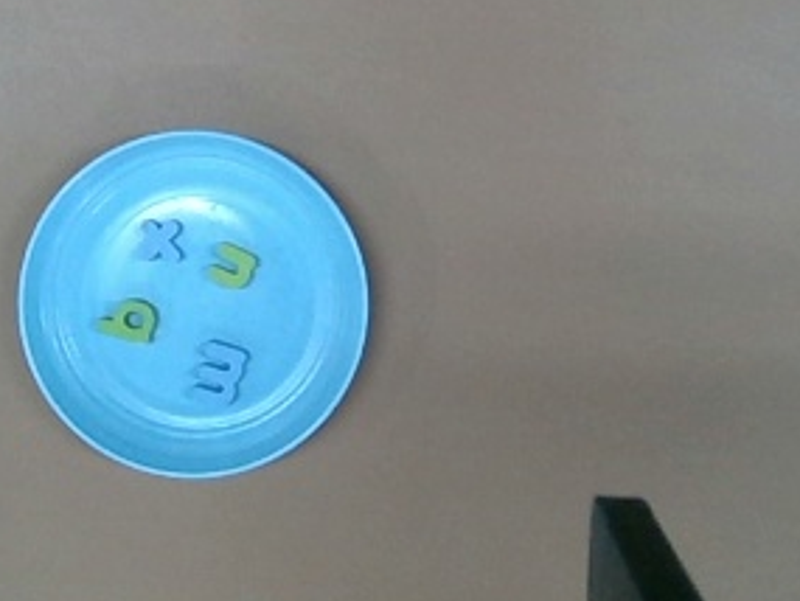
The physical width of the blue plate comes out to 0.198 metres.
